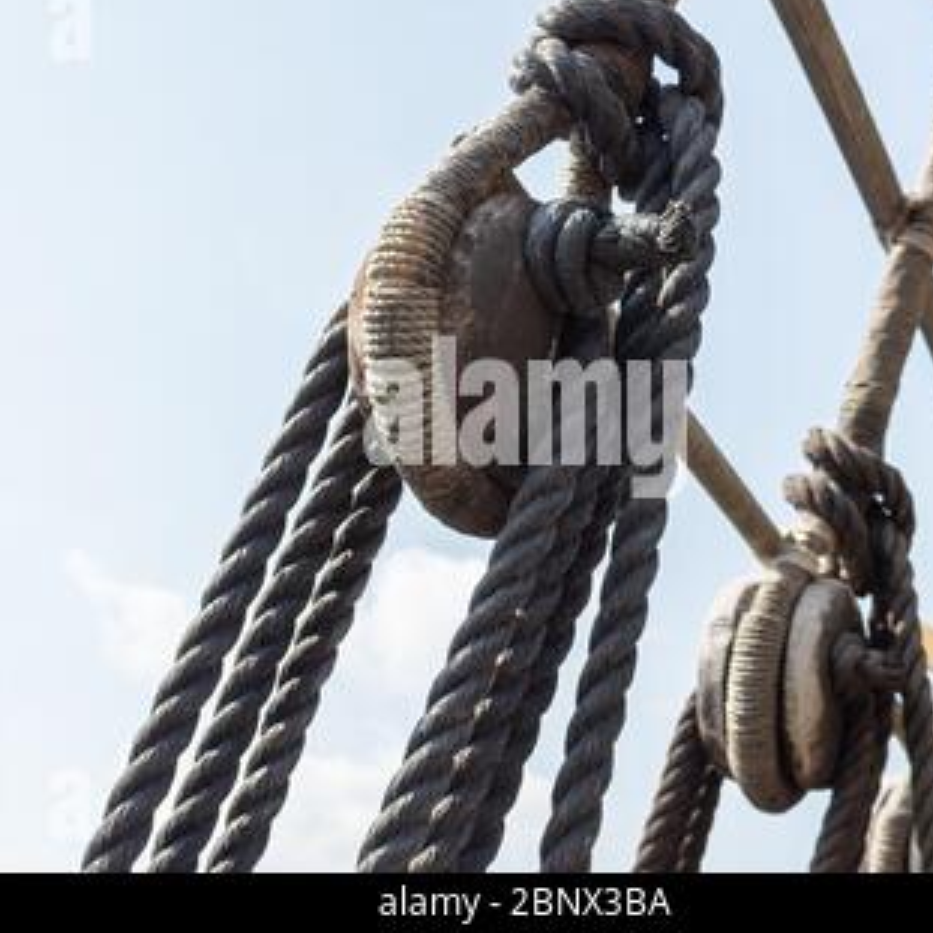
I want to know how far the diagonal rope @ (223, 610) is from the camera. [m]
I'd estimate 2.133 meters.
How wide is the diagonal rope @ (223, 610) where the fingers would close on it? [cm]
That'd be about 2.6 centimeters.
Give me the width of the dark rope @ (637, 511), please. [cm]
Roughly 2.7 centimeters.
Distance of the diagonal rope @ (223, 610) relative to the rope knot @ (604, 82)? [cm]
Somewhere around 43.5 centimeters.
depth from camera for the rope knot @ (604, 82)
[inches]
That's 86.0 inches.
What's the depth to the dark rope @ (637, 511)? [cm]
Around 212.9 centimeters.
